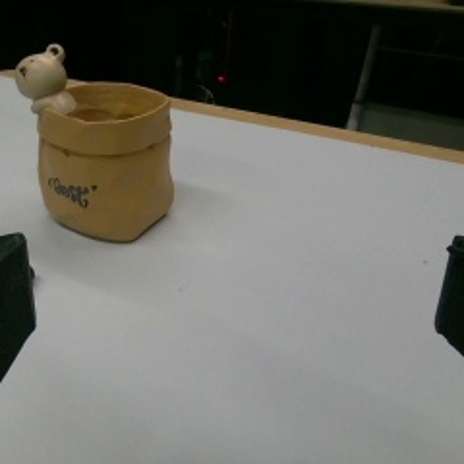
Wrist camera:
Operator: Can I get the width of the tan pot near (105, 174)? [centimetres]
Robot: 7.6 cm
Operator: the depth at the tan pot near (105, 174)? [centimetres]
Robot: 22.9 cm
